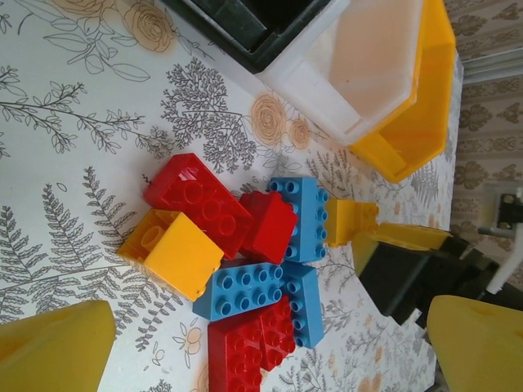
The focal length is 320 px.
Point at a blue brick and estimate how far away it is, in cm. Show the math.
Position in the image: (300, 191)
Edges: (298, 177), (298, 261)
Span in the image = 261 - 177 = 84 px
Real span: about 6.2 cm
Distance from the camera = focal length * real span / span in the image = 320 * 6.2 / 84 = 23.6 cm
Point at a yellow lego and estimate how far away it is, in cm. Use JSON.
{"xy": [167, 247], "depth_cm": 15.6}
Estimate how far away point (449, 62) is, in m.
0.362
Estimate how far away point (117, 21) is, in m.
0.164
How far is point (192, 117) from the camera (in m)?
0.200
